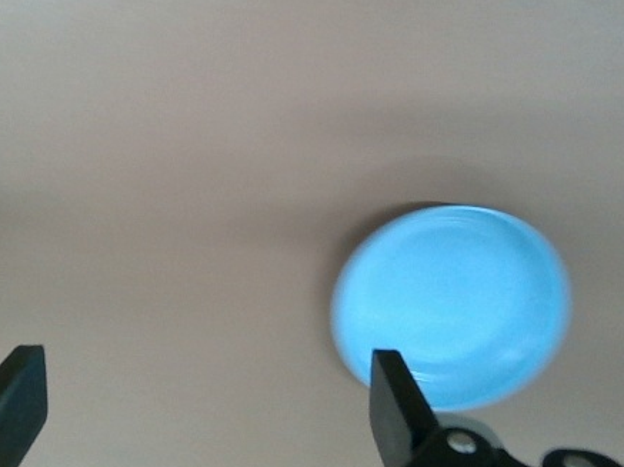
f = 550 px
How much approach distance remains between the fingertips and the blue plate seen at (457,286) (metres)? 0.321 metres
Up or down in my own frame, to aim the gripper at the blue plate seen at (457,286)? Down
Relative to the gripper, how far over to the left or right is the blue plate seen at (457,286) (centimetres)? Right by 20.0 centimetres
